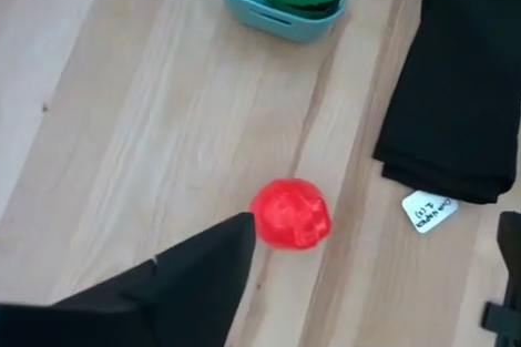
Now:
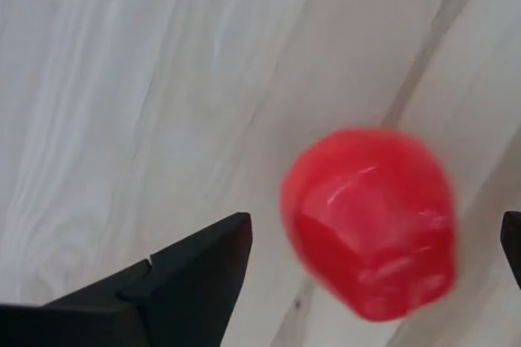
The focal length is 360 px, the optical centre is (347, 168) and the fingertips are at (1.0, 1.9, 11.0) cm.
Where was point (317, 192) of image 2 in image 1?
[268, 205]
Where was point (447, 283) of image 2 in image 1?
[328, 228]
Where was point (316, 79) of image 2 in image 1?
[252, 164]
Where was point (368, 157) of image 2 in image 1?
[286, 188]
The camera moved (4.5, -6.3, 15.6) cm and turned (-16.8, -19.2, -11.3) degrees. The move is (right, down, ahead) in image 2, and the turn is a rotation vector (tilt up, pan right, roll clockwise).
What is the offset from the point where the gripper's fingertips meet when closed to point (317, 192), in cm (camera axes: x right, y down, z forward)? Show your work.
Match in image 1: (268, 205)
Lens distortion: small
Without the rotation = (268, 205) rotated by (16.8, 19.2, 11.3) degrees = (395, 94)
Shift in y = 94 - 192 = -98 px
Pixels from centre = 94 - 168 = -74 px
Depth = (focal length * move down - pixels from centre * move ahead) / shift = (360 * (-6.3) - (-74) * 15.6) / (-98) = (-2268 - (-1154.4)) / (-98) = -1113.6 / (-98) = 11.4 cm
Right of the camera = (x - centre x) * depth / focal length = (317 - 347) * 11.4 / 360 = -0.9 cm
Down from the camera = (y - centre y) * depth / focal length = (192 - 168) * 11.4 / 360 = 0.8 cm
Offset = (right, down, depth) - fingertips = (-0.9, 0.8, 11.4) - (1.0, 1.9, 11.0) = (-1.9, -1.1, 0.4) cm
Is that point where the fingertips would close? maybe
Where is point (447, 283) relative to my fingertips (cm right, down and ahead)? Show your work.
Match in image 1: (328, 228)
Lens distortion: small
Without the rotation = (328, 228) rotated by (16.8, 19.2, 11.3) degrees = (450, 129)
Shift in y = 129 - 283 = -154 px
Pixels from centre = 129 - 168 = -39 px
Depth = (focal length * move down - pixels from centre * move ahead) / shift = (360 * (-6.3) - (-39) * 15.6) / (-154) = (-2268 - (-608.4)) / (-154) = -1659.6 / (-154) = 10.8 cm
Right of the camera = (x - centre x) * depth / focal length = (447 - 347) * 10.8 / 360 = 3.0 cm
Down from the camera = (y - centre y) * depth / focal length = (283 - 168) * 10.8 / 360 = 3.5 cm
Offset = (right, down, depth) - fingertips = (3.0, 3.5, 10.8) - (1.0, 1.9, 11.0) = (2.0, 1.6, -0.2) cm
Is that point where the fingertips would close? maybe
